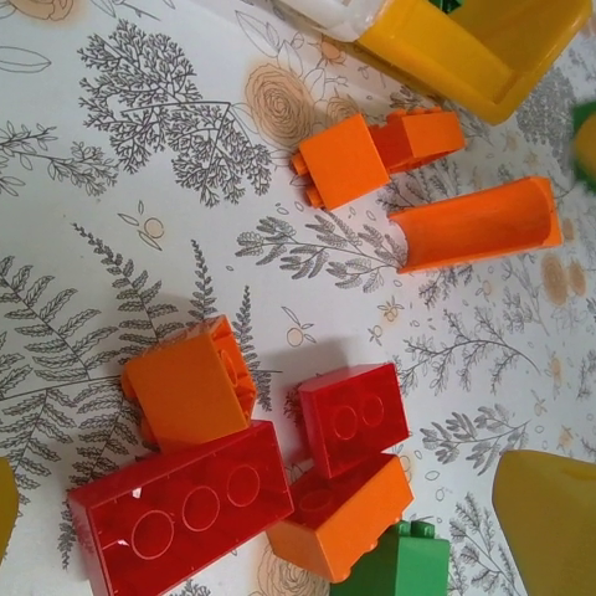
**Question:** Is the long red brick seen at (x=179, y=510) left or right of the gripper, and by how much, in centimeters? Answer in a sentence.
**Answer:** The left-right offset of the long red brick seen at (x=179, y=510) with respect to the end effector is 2.1 cm left.

**Question:** Along the approach vector, what's the offset from the TCP to the long red brick seen at (x=179, y=510), in centimeters? Answer in a sentence.
**Answer:** The axial distance from the jaws to the long red brick seen at (x=179, y=510) is 2.9 cm.

**Question:** How far vertically does the long red brick seen at (x=179, y=510) sit from the gripper's forward line, in the gripper's own frame, in centimeters? Answer in a sentence.
**Answer:** From the hand camera's perspective, the long red brick seen at (x=179, y=510) is offset from the gripper centerline by 4.4 cm down.

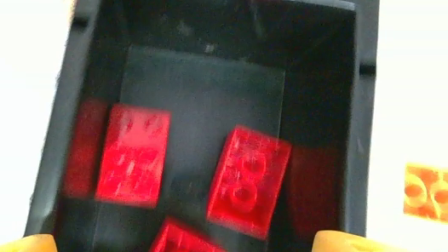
**Question:** Is the black bin seen at (x=363, y=92) left or right of the gripper, and by how much, in centimeters? Answer in a sentence.
**Answer:** The left-right offset of the black bin seen at (x=363, y=92) with respect to the end effector is 6.8 cm right.

**Question:** Along the approach vector, what's the offset from the TCP to the black bin seen at (x=363, y=92), in centimeters? Answer in a sentence.
**Answer:** The axial distance from the jaws to the black bin seen at (x=363, y=92) is 4.9 cm.

**Question:** How far vertically does the black bin seen at (x=363, y=92) sit from the gripper's forward line, in the gripper's own frame, in centimeters? Answer in a sentence.
**Answer:** From the hand camera's perspective, the black bin seen at (x=363, y=92) is offset from the gripper centerline by 2.9 cm up.

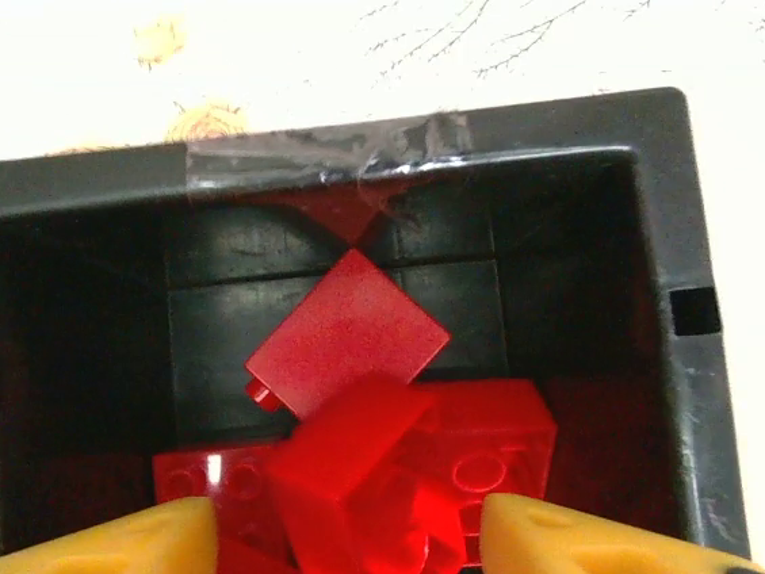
**Question:** Along the approach vector, what's the offset from the TCP to the red legos, in centimeters? Answer in a sentence.
**Answer:** The axial distance from the jaws to the red legos is 3.9 cm.

**Question:** How far vertically does the red legos sit from the gripper's forward line, in the gripper's own frame, in centimeters? Answer in a sentence.
**Answer:** From the hand camera's perspective, the red legos is offset from the gripper centerline by 1.6 cm up.

